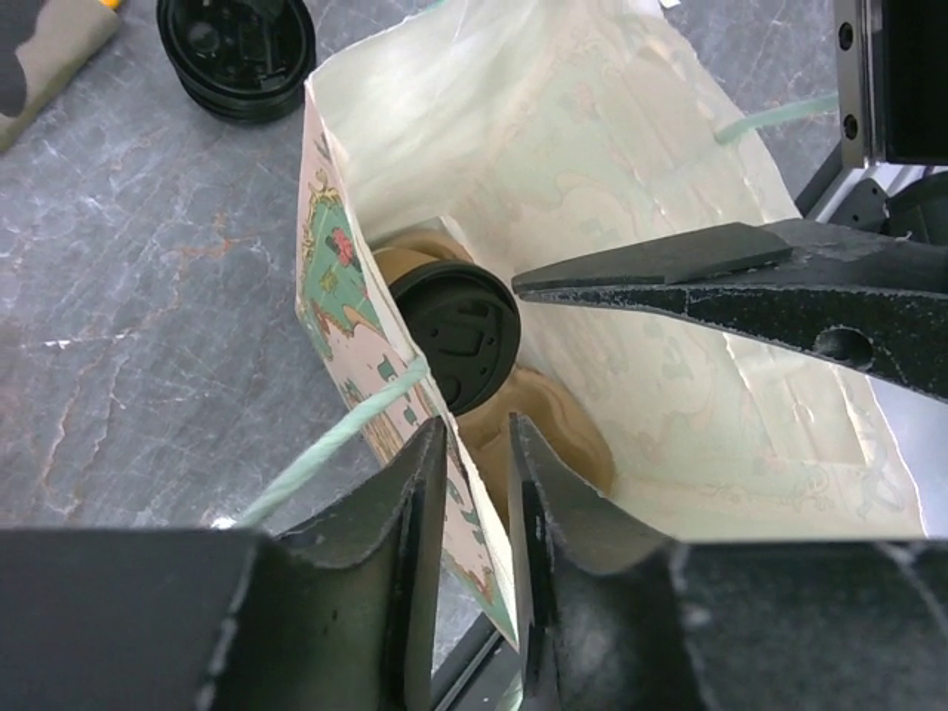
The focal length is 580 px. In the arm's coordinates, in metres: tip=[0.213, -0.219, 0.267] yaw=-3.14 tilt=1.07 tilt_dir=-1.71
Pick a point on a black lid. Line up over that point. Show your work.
Black lid: at (459, 310)
Spot straight below the gripper: (383, 449)
Error right in the picture: about 0.022 m
Error up in the picture: about 0.064 m
Picture right, in the arm's axes = (cos(yaw), sin(yaw)) = (cos(-3.14), sin(-3.14)) = (-1.000, -0.002)
Picture up, in the arm's axes = (-sin(yaw), cos(yaw)) = (0.002, -1.000)
Move = error right * picture right + error up * picture up = 0.022 * (-1.000, -0.002) + 0.064 * (0.002, -1.000) = (-0.022, -0.064) m
Goal = tip + move = (0.213, -0.219) + (-0.022, -0.064) = (0.191, -0.283) m
Distance to move = sqrt((-0.022)^2 + (-0.064)^2) = 0.068 m
Lined up before the move (within 0.02 m)? 0.068 >= 0.02, so no
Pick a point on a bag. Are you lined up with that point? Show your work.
Bag: at (778, 440)
Spot straight below the gripper: (383, 449)
Error right in the picture: about 0.135 m
Error up in the picture: about 0.000 m
Picture right, in the arm's axes = (cos(yaw), sin(yaw)) = (cos(-3.14), sin(-3.14)) = (-1.000, -0.002)
Picture up, in the arm's axes = (-sin(yaw), cos(yaw)) = (0.002, -1.000)
Move = error right * picture right + error up * picture up = 0.135 * (-1.000, -0.002) + 0.000 * (0.002, -1.000) = (-0.135, 0.000) m
Goal = tip + move = (0.213, -0.219) + (-0.135, 0.000) = (0.078, -0.219) m
Distance to move = sqrt((-0.135)^2 + 0.000^2) = 0.135 m
Lined up (within 0.02 m)? 0.135 >= 0.02, so no
